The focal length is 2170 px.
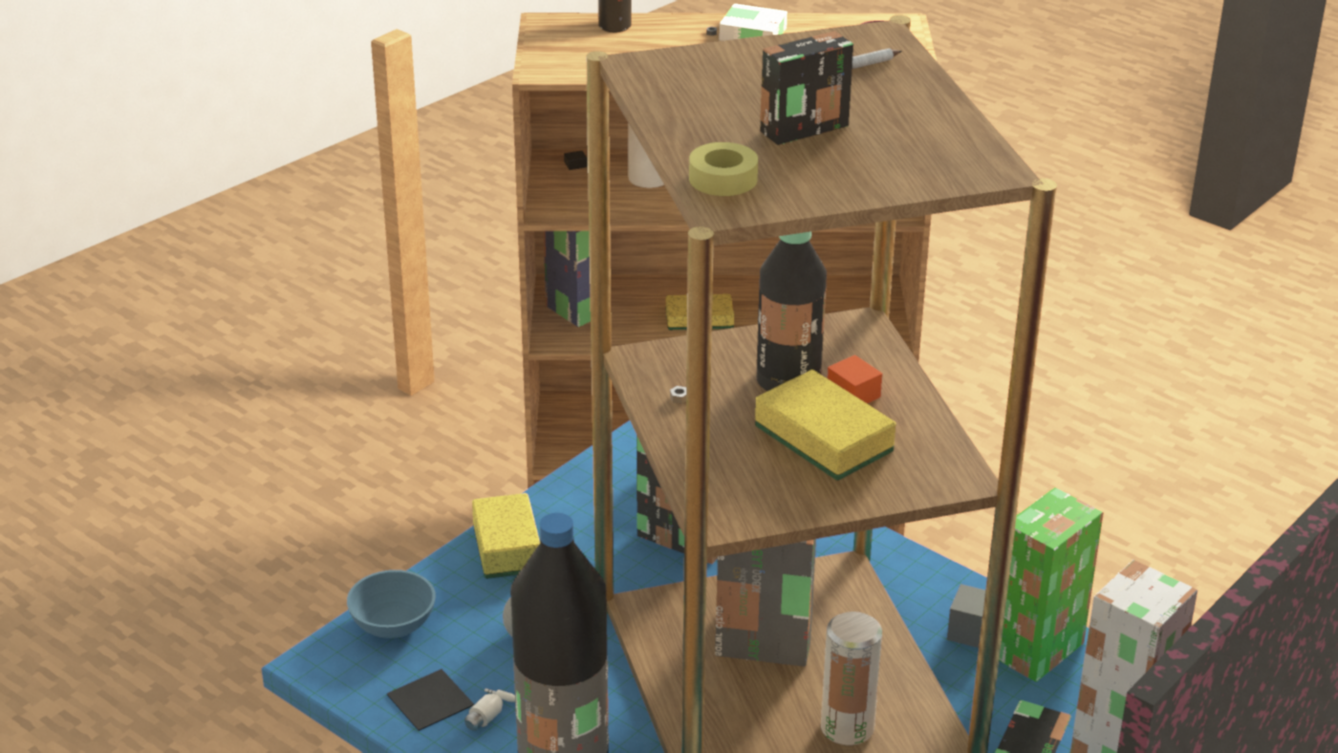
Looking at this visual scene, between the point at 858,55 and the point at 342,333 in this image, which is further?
the point at 342,333

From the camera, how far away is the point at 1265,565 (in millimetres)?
1539

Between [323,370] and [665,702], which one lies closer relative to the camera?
[665,702]

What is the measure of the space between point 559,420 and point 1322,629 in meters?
2.237

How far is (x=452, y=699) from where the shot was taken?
2.203 meters

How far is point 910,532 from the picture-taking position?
3952mm

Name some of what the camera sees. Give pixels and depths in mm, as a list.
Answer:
- sponge (825, 424): 1980 mm
- box (806, 87): 1807 mm

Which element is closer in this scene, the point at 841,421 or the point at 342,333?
the point at 841,421

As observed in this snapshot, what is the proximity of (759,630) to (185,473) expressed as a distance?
2127mm

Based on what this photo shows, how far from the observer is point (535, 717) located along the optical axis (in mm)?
2026

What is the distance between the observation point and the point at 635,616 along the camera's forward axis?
2293mm

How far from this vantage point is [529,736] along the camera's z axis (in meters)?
2.046

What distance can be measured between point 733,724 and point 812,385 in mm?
368

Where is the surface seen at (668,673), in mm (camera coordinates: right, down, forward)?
(0, 304, 2221)

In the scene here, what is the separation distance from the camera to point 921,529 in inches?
155.88

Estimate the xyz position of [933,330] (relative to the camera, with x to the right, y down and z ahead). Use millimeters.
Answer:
(549, -96, 4511)

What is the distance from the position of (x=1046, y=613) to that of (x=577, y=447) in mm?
1647

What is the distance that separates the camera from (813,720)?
7.104 ft
